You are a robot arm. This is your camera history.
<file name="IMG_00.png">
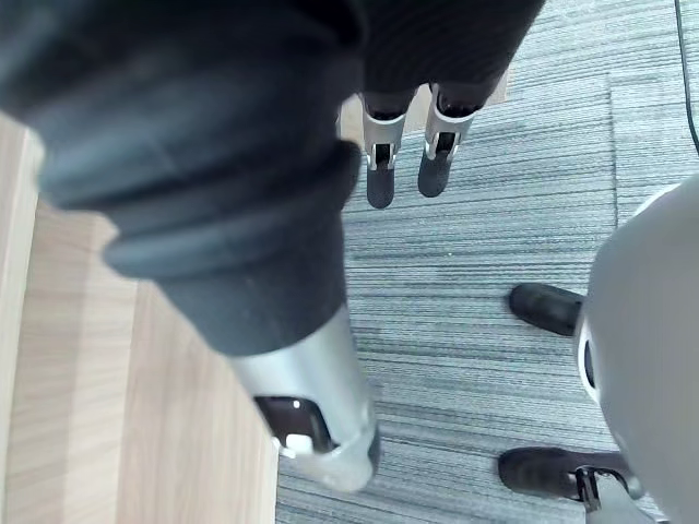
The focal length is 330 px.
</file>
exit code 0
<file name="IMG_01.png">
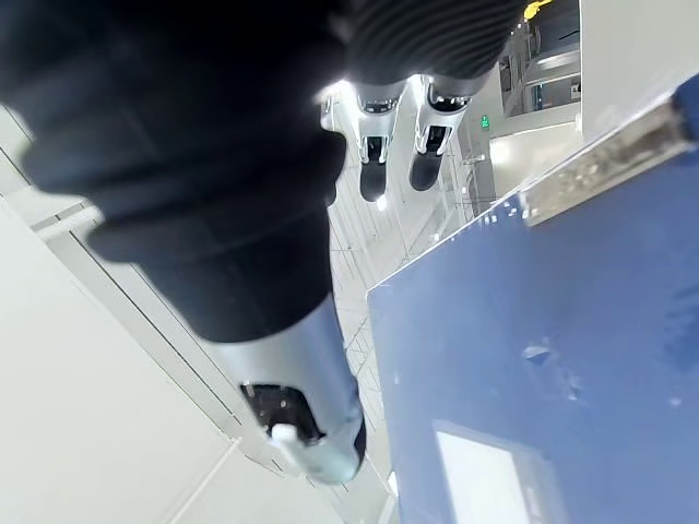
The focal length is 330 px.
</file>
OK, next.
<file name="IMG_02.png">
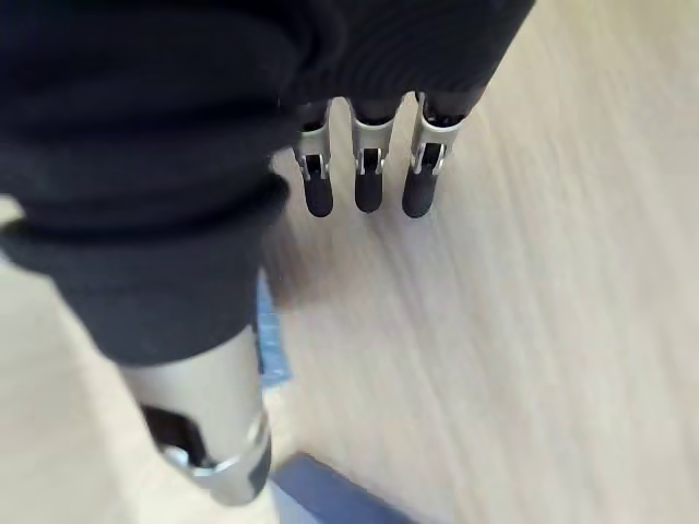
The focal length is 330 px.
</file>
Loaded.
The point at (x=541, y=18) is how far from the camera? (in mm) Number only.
91

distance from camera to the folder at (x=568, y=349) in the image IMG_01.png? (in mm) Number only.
124

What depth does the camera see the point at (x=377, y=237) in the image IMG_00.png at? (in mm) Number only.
655

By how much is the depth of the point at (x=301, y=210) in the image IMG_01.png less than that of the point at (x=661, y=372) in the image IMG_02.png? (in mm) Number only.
26

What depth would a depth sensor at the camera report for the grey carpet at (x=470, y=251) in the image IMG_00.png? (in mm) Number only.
589

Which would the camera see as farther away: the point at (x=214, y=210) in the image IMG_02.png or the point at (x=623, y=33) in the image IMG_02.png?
point at (x=623, y=33) in the image IMG_02.png

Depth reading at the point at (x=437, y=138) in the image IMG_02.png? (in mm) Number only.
104

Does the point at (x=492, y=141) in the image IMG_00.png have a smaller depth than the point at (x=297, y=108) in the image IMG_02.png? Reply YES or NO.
NO.

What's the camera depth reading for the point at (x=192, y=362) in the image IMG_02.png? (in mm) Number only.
66

